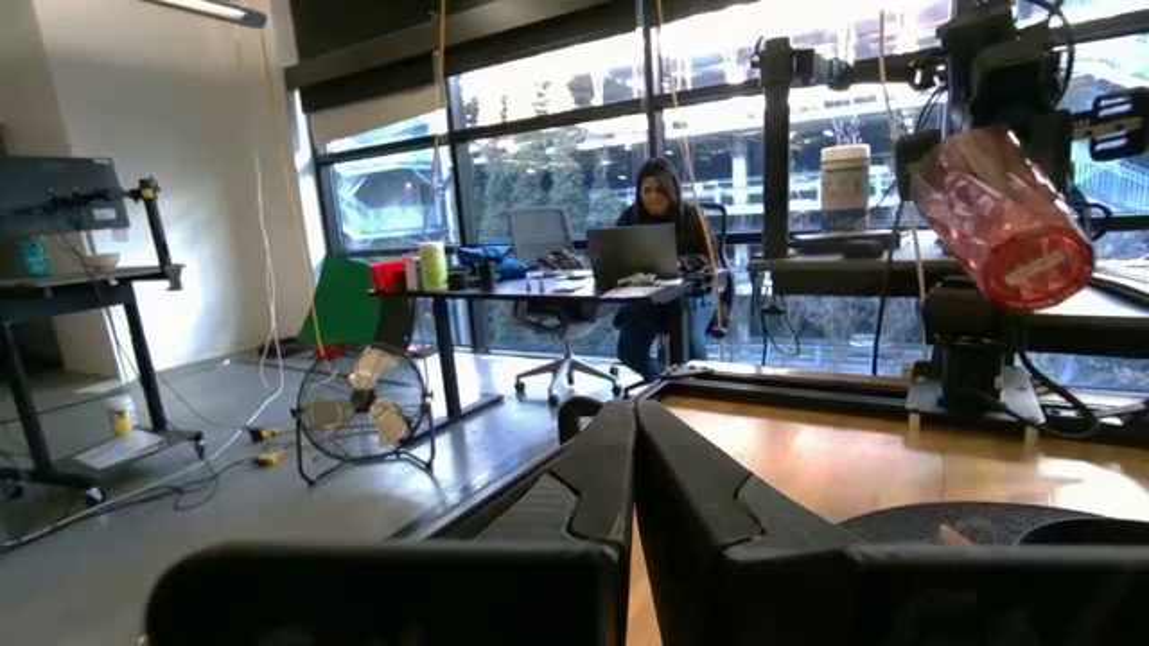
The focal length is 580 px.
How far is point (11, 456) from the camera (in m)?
3.035
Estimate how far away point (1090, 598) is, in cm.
3.4
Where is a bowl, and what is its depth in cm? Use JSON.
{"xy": [101, 261], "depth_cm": 299.6}
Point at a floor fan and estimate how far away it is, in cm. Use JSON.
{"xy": [361, 411], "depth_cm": 277.0}
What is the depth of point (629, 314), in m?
2.835
